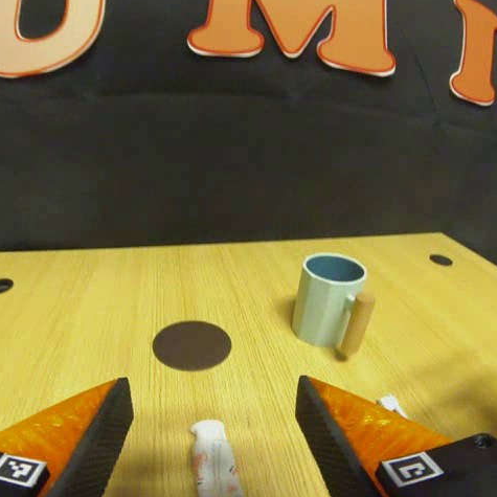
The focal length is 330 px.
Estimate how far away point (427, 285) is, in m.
0.483
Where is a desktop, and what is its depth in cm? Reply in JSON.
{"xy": [47, 332], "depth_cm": 36.7}
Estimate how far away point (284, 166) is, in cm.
55.8
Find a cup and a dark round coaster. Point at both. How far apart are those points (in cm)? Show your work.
Cup: pixel (326, 300), depth ≈ 33.0 cm
Dark round coaster: pixel (190, 344), depth ≈ 36.5 cm
Gap in the image plane ≈ 15.7 cm
Depth gap = 36.5 - 33.0 = 3.5 cm
Total distance = √(gap in the image plane² + depth gap²) = √(15.7² + 3.5²) = 16.1 cm
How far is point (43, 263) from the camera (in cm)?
53.6
